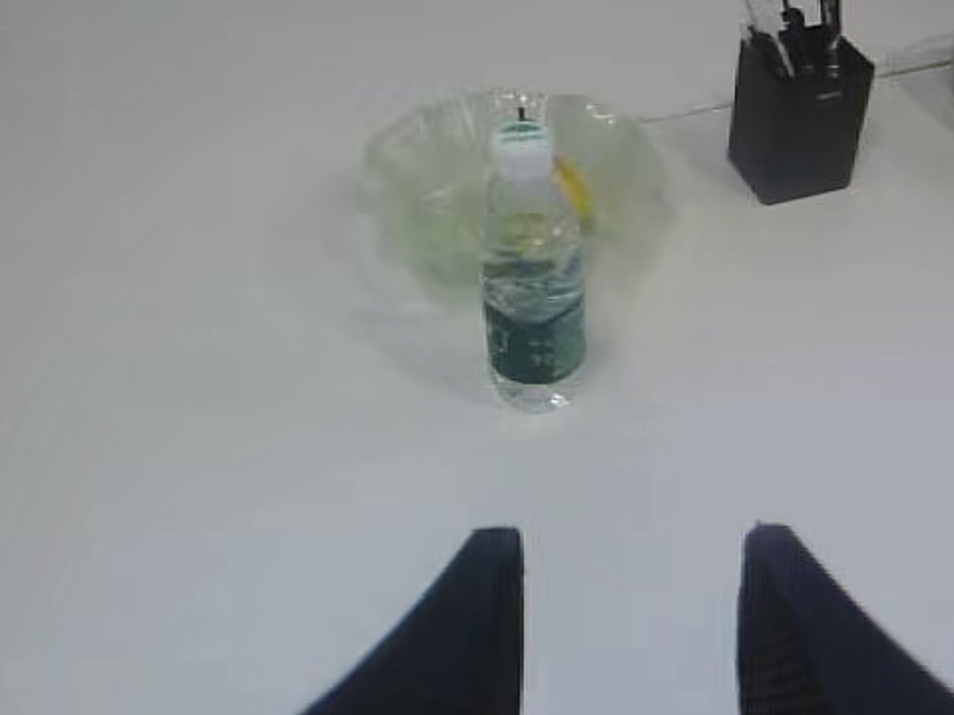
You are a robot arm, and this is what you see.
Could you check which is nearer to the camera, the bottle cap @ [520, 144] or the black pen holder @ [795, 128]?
bottle cap
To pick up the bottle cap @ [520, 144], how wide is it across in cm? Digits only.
3.0
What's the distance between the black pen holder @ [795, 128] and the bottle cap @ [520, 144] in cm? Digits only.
29.3
